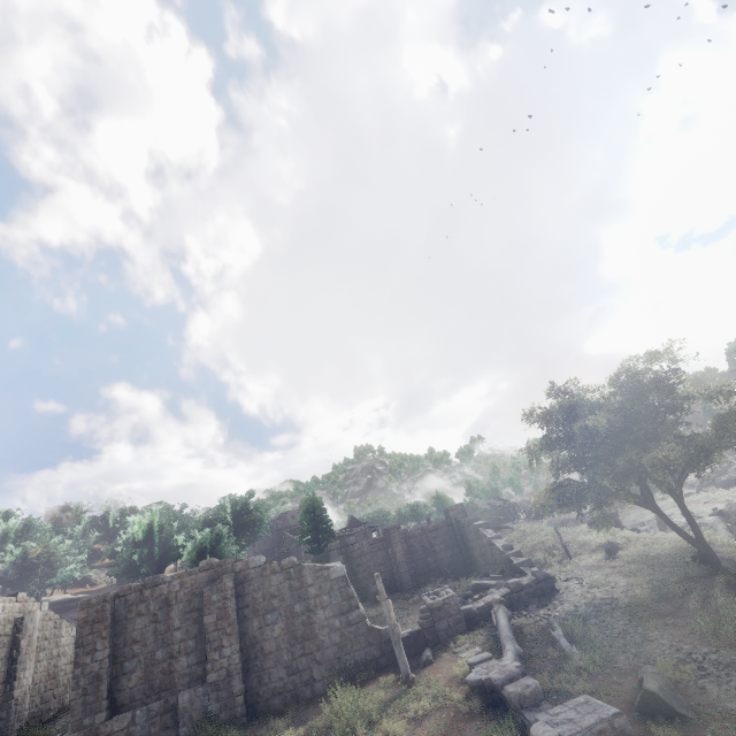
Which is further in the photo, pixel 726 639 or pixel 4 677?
pixel 4 677

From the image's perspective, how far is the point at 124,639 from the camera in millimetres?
15312

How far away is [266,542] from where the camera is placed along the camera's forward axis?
2960 inches

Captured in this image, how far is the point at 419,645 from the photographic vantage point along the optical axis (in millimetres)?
15633

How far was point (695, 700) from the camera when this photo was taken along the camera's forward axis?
8766mm

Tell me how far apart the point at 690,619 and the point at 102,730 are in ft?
69.2

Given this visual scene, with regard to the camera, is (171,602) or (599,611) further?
(171,602)

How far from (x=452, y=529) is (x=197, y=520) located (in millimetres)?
44179

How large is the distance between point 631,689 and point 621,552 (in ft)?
43.9

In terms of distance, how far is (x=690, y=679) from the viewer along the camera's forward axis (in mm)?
9445

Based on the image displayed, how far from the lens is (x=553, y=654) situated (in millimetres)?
12055

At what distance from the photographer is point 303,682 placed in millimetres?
14891

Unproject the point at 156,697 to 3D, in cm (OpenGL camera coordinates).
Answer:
(-830, -1295, -1447)

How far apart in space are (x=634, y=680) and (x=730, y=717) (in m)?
2.30

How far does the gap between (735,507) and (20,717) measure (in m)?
60.7

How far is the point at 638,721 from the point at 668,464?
10.5 meters

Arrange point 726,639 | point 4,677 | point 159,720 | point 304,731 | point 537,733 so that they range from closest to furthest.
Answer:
1. point 537,733
2. point 726,639
3. point 304,731
4. point 159,720
5. point 4,677

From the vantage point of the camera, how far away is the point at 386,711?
1214 cm

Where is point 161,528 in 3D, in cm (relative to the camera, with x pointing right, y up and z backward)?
(-2906, -2259, -5181)

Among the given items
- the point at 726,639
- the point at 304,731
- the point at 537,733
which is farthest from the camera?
the point at 304,731

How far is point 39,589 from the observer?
5328 cm

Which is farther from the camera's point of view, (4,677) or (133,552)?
(133,552)

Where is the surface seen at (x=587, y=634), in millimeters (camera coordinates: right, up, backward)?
(7725, -9388, -12977)
